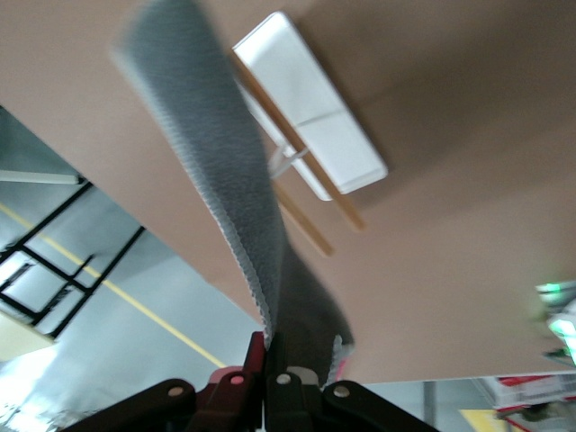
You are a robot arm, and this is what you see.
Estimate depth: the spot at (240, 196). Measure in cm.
14.4
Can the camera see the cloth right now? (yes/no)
yes
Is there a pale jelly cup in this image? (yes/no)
no
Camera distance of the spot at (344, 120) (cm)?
43.1
